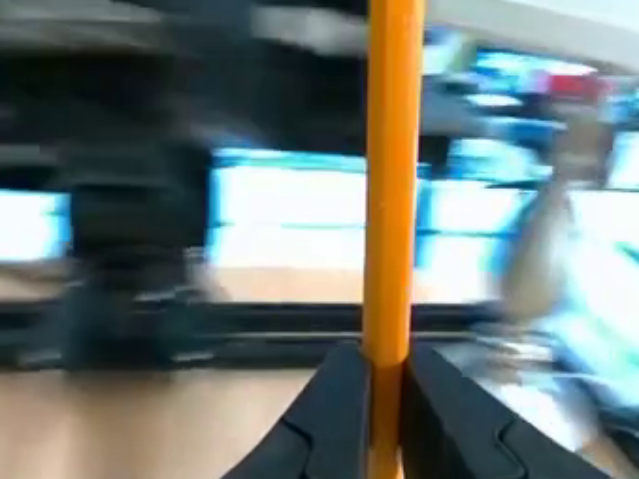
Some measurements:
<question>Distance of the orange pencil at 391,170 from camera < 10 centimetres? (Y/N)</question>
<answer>Y</answer>
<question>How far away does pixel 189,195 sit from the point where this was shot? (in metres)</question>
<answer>0.436 metres</answer>
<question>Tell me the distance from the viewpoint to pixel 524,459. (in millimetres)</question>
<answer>64 millimetres</answer>
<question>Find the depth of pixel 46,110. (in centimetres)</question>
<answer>15.9 centimetres</answer>
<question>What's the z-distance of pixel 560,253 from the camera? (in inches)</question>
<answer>15.1 inches</answer>
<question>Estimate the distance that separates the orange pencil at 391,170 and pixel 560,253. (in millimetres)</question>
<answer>331 millimetres</answer>
